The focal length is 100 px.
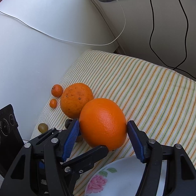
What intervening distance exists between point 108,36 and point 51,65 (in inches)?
10.68

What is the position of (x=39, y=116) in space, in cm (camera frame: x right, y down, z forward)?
(-21.8, 7.0, 30.7)

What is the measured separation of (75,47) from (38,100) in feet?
0.751

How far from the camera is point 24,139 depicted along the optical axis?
0.989 feet

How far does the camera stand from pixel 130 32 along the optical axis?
27.5 centimetres

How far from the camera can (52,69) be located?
290mm

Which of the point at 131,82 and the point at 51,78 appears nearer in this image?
the point at 131,82

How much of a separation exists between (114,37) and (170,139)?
0.445 metres

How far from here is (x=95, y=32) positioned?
31.9 centimetres

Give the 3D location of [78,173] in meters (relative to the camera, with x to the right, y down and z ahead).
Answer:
(-0.020, 0.072, 0.070)

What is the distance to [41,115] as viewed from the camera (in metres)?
0.303

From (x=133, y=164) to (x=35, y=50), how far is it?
347 millimetres

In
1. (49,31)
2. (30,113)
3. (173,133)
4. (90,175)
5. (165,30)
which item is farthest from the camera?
(30,113)

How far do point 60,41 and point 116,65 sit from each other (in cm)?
20.5

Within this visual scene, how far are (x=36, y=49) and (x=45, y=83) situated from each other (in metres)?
0.119

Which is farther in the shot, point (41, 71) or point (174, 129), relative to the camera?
point (41, 71)

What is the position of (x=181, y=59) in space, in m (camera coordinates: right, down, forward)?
(0.264, -0.122, 0.204)

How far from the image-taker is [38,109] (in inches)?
12.31

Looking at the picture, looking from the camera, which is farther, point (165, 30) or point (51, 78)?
point (51, 78)

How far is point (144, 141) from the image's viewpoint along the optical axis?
0.233 ft

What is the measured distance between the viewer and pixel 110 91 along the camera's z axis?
189mm

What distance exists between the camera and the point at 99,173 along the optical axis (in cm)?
10.1

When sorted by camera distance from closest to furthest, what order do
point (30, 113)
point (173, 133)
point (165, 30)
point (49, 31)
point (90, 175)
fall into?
point (173, 133), point (90, 175), point (165, 30), point (49, 31), point (30, 113)
